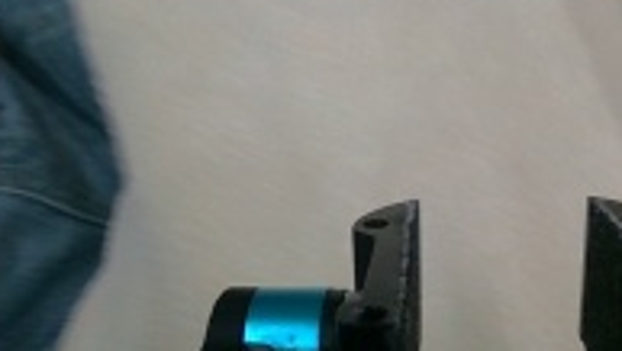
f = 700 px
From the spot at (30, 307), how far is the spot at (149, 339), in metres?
0.115 m
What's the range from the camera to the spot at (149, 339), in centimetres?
17.3 cm
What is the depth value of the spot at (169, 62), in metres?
0.218 m
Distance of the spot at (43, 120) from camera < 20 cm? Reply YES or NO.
NO
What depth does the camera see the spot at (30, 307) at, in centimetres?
26.9 cm
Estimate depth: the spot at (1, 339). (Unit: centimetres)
26.1 cm
